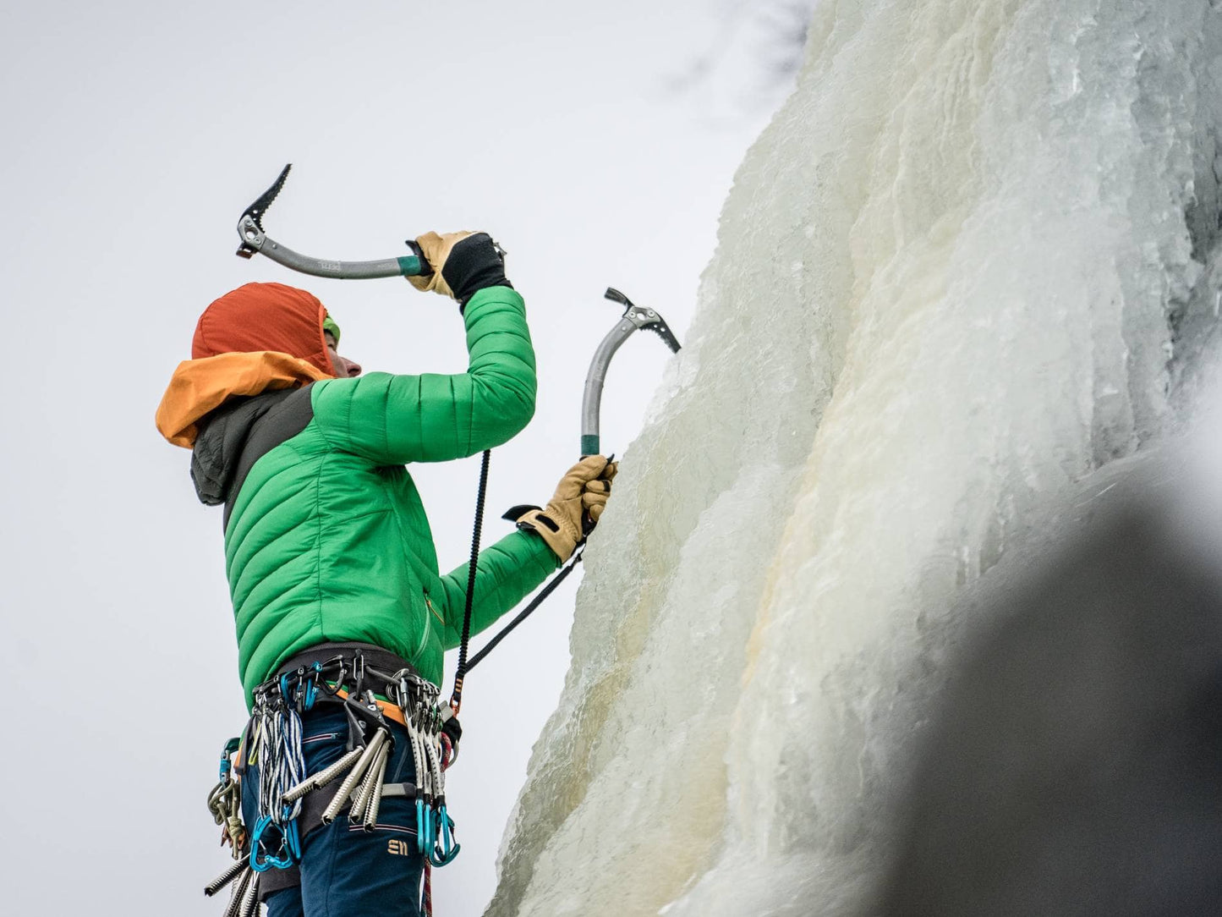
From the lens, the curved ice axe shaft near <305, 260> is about 344 centimeters away.
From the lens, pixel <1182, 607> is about 215 centimeters away.
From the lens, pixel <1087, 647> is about 218 centimeters away.
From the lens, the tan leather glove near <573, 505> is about 340 centimeters away.
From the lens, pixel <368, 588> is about 286 centimeters away.
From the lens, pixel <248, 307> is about 323 centimeters away.
